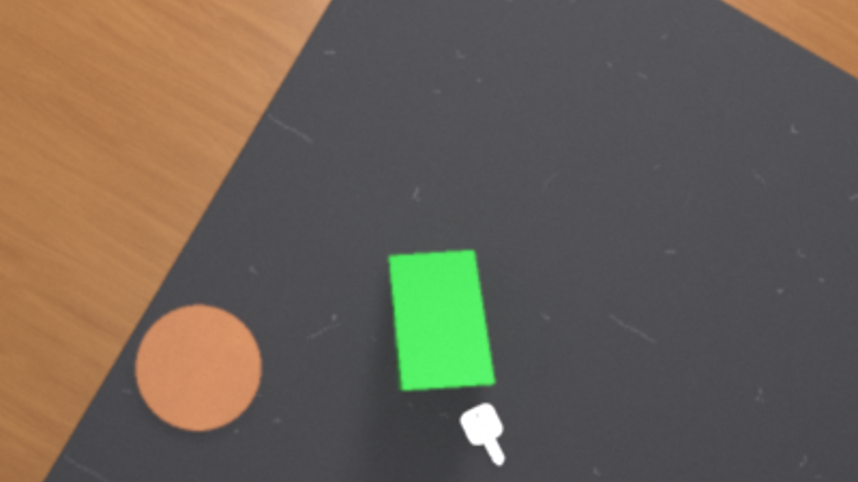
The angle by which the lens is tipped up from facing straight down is 7 degrees.
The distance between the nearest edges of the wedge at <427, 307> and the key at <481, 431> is 14 millimetres.
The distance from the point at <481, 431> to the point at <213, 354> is 198 millimetres.
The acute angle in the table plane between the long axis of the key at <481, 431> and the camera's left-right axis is 65 degrees.
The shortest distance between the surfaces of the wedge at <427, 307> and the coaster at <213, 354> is 96 millimetres.
